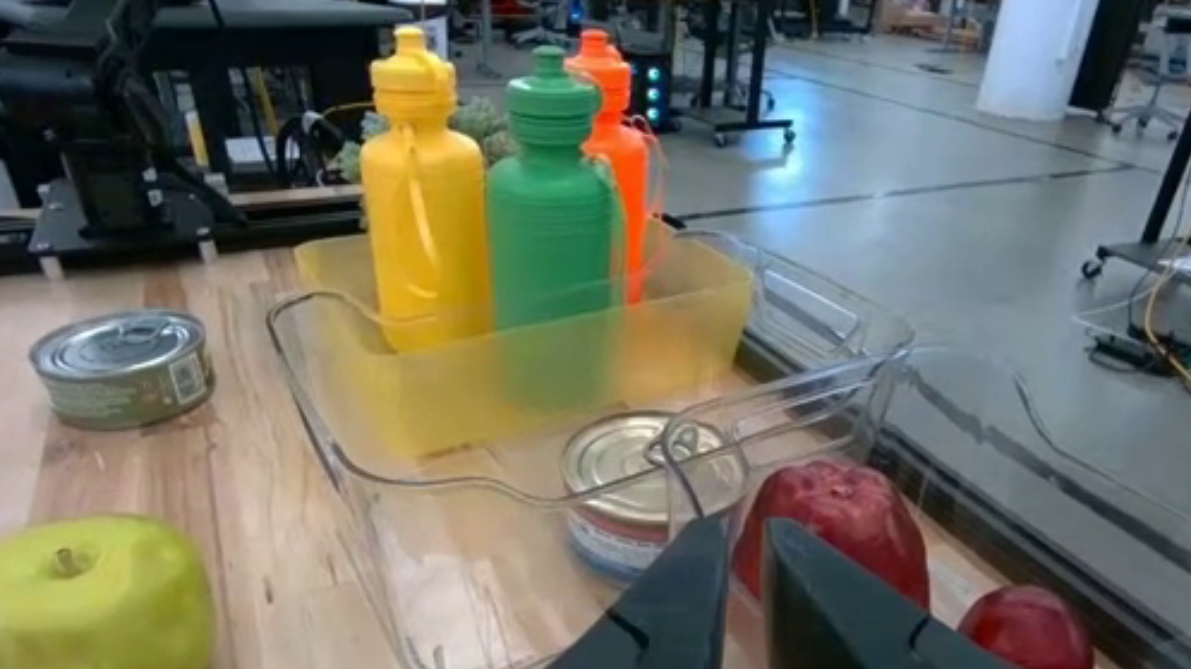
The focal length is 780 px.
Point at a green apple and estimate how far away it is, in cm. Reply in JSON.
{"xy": [80, 627], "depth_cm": 24.1}
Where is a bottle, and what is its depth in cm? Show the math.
Pixel: (629, 145)
Edges: (589, 29), (644, 273)
Span in pixels = √((644 − 589)² + (273 − 29)²) = 250 px
True span ≈ 15.9 cm
Depth = focal length × true span / span in pixels = 780 × 15.9 / 250 = 49.6 cm
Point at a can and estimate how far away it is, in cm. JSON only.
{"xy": [123, 363], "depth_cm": 42.8}
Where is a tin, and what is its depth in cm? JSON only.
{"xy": [617, 523], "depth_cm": 32.8}
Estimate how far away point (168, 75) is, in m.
0.971
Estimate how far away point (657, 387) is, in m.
0.495
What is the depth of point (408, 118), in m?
0.446
